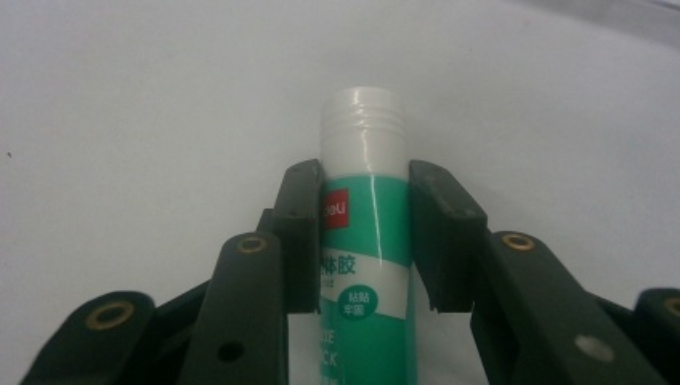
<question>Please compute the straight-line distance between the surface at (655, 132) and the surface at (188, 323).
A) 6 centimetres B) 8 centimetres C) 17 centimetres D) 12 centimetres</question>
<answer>C) 17 centimetres</answer>
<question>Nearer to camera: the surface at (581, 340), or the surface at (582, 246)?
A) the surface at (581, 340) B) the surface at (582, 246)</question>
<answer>A) the surface at (581, 340)</answer>
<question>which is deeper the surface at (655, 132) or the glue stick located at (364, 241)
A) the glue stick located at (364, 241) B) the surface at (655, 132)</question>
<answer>B) the surface at (655, 132)</answer>
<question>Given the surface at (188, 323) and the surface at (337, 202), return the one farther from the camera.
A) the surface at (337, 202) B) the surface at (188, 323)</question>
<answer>A) the surface at (337, 202)</answer>
